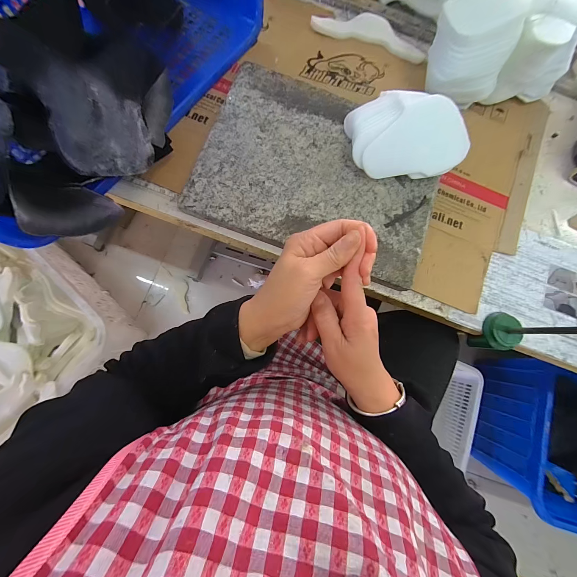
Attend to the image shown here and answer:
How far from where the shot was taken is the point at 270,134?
44.5 cm

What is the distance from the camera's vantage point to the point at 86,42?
374mm

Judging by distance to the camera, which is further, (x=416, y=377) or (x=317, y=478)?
(x=416, y=377)

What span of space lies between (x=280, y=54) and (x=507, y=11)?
369 mm

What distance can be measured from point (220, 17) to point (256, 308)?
593 millimetres

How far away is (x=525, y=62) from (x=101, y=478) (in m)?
0.770

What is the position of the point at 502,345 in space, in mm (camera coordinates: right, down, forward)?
(353, 95, 429)

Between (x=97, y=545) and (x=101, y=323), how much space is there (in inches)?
28.32

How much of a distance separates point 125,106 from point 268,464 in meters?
0.472

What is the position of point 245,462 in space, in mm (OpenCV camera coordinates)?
(-29, 117, 175)

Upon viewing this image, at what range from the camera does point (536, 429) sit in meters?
0.801

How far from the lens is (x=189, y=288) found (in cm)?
115.7

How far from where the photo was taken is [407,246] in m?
0.428

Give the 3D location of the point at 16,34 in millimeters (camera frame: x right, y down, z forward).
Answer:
(-308, -288, 295)

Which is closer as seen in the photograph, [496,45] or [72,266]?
[496,45]

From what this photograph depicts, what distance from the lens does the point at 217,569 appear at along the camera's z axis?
0.445 ft

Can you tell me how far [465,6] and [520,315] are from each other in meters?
0.512

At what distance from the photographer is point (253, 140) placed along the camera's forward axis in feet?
1.444

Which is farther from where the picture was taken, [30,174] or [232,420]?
[30,174]

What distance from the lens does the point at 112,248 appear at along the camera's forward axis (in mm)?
1179

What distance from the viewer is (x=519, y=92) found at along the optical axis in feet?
1.634

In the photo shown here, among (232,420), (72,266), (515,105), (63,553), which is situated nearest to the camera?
(63,553)

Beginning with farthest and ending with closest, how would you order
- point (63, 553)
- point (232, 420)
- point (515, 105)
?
point (515, 105) > point (232, 420) > point (63, 553)
